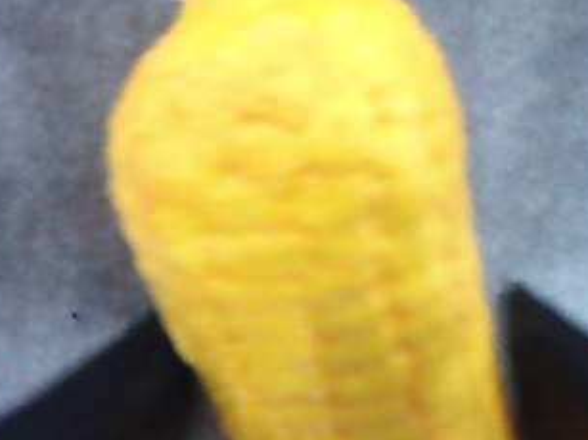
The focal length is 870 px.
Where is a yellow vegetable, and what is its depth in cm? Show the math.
Pixel: (303, 291)
Opposite edges: (165, 323), (480, 255)
Apparent span = √((480 − 165)² + (323 − 255)²) = 322 px
True span ≈ 4.1 cm
Depth = focal length × true span ÷ apparent span = 870 × 4.1 ÷ 322 = 11.1 cm
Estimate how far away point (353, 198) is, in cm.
9.9
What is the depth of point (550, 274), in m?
0.15
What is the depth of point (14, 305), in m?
0.14
